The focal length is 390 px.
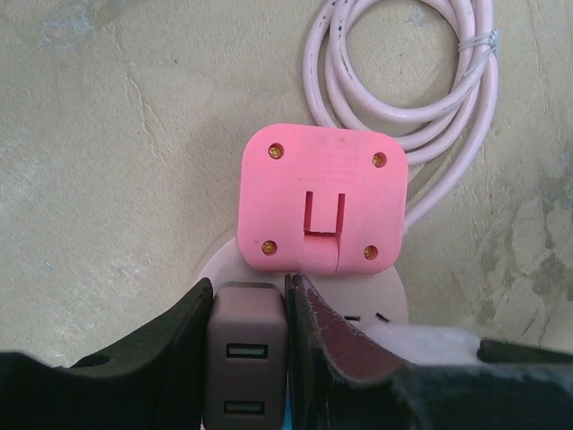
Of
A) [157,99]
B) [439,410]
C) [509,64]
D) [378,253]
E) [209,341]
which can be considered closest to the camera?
[439,410]

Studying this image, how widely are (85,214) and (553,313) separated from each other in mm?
265

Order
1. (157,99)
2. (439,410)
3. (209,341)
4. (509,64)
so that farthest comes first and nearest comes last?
1. (509,64)
2. (157,99)
3. (209,341)
4. (439,410)

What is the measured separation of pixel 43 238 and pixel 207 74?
0.103 metres

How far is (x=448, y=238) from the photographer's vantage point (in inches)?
8.29

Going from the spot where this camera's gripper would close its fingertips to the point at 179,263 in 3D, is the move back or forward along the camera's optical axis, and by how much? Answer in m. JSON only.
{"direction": "forward", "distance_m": 0.033}

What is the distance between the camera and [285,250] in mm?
145

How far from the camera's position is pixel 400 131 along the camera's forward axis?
0.644ft

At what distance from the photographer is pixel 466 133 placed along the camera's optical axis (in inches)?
8.08

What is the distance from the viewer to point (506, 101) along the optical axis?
0.208m

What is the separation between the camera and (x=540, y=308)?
0.754 ft

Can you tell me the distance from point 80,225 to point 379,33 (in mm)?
167

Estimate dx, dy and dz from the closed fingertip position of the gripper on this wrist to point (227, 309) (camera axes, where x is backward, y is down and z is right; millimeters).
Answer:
(35, 2, -5)

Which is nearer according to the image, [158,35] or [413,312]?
[158,35]

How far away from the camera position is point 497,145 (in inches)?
8.28

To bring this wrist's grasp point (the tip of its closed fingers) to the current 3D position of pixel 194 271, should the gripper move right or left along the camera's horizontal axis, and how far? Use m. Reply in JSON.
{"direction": "left", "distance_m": 0.032}

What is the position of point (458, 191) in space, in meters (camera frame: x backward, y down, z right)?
(-0.209, -0.013, 0.092)

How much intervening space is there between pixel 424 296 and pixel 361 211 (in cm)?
9.2

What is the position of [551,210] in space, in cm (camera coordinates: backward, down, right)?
(-22.3, -0.3, 15.2)

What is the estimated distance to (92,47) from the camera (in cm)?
16.2

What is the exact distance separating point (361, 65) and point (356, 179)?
0.074 m

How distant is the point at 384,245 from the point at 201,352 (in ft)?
0.259

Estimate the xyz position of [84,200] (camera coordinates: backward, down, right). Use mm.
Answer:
(-168, -7, -90)

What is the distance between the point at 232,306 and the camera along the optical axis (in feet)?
0.379

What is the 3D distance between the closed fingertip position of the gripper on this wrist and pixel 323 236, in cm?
3.1

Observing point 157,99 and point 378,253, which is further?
point 157,99

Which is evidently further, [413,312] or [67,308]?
[413,312]
